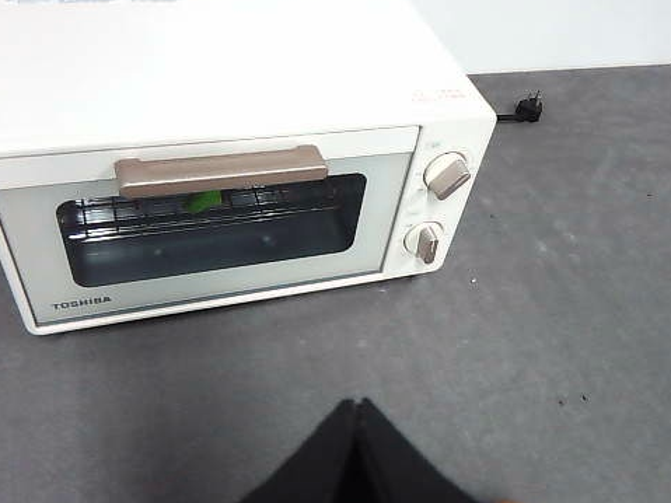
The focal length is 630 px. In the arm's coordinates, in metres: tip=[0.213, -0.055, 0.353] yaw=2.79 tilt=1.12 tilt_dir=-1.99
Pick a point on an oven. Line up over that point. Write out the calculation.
Oven: at (205, 60)
Going straight down, the gripper lands: below the picture
Gap right in the picture ≈ -0.095 m
Gap up in the picture ≈ 0.383 m
Picture right, in the arm's axes = (cos(yaw), sin(yaw)) = (cos(2.79), sin(2.79)) = (-0.939, 0.344)
Picture up, in the arm's axes = (-sin(yaw), cos(yaw)) = (-0.344, -0.939)
Move = gap right × picture right + gap up × picture up = -0.095 × (-0.939, 0.344) + 0.383 × (-0.344, -0.939) = (-0.043, -0.392) m
New position = tip + move = (0.213, -0.055) + (-0.043, -0.392) = (0.170, -0.447) m
Length of the move = √((-0.043)² + (-0.392)²) = 0.394 m
Lined up before the move (within 0.02 m)? 0.394 ≥ 0.02, so no
